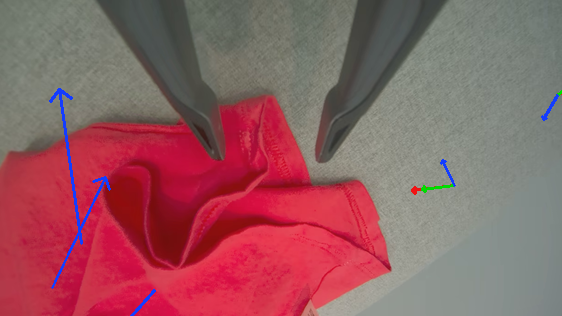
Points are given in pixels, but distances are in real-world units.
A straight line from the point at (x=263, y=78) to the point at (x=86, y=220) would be 0.134m long.
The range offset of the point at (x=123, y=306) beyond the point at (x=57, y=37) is 0.054m.
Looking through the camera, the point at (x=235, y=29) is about 0.117m away.
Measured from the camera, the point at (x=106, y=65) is 0.110m away.
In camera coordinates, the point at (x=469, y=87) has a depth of 0.155m.
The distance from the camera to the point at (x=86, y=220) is 0.128m.
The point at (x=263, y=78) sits 0.128m from the camera.
